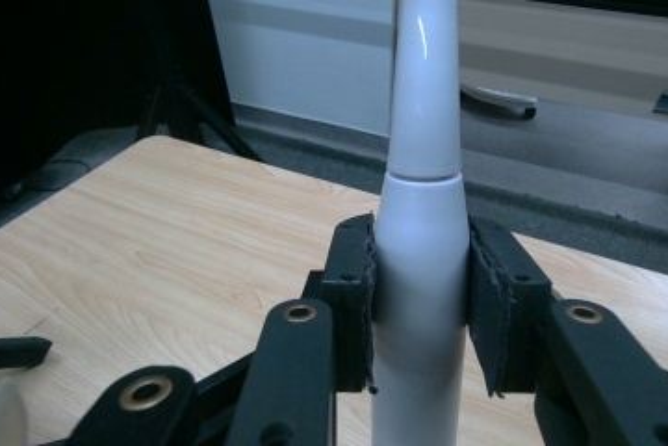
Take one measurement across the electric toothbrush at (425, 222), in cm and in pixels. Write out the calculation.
Actual size ≈ 2.0 cm
Opposite edges: (375, 222), (466, 223)
Apparent size = √((466 − 375)² + (223 − 222)²) = 91 px
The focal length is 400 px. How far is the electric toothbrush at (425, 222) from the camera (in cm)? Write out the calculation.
Depth = focal length × actual size ÷ apparent size = 400 × 2.0 ÷ 91 = 8.8 cm
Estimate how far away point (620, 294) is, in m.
0.379
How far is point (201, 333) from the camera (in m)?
0.343
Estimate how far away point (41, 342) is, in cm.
31.4
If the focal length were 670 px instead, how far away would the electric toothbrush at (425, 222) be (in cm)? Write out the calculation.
Depth = focal length × actual size ÷ apparent size = 670 × 2.0 ÷ 91 = 14.7 cm
